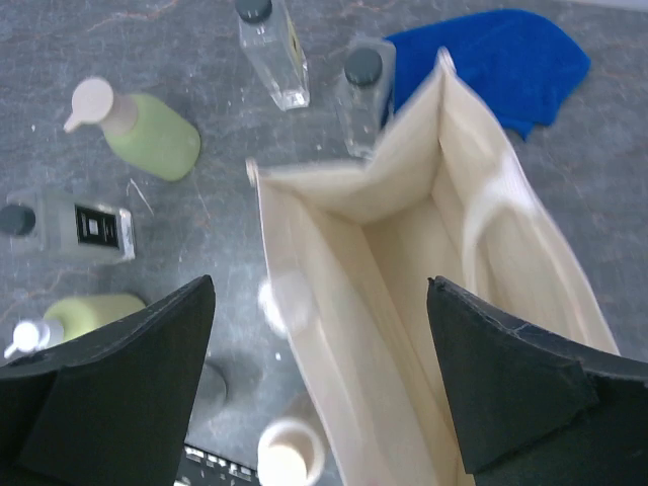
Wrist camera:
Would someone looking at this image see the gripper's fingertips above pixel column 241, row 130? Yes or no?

no

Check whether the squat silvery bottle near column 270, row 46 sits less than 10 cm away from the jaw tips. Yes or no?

no

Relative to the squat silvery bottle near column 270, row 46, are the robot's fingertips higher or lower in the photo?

lower

